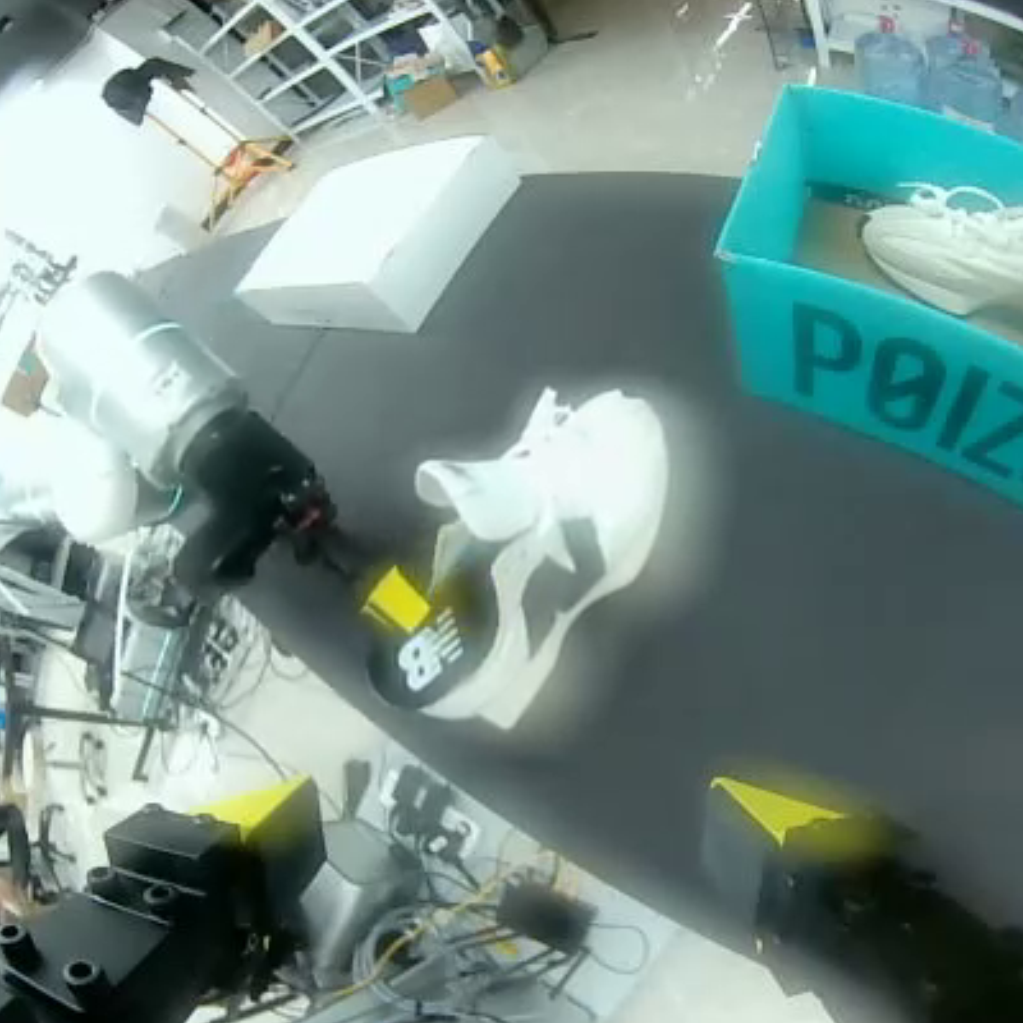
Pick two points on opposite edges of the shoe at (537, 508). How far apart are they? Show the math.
Physical size ~ 25.1 cm
Opposite edges: (516, 721), (550, 390)
Apparent size = sqrt((550 - 516)**2 + (721 - 390)**2) = 333 px
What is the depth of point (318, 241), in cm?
59.6
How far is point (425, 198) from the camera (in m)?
0.511
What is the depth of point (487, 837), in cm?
108.4
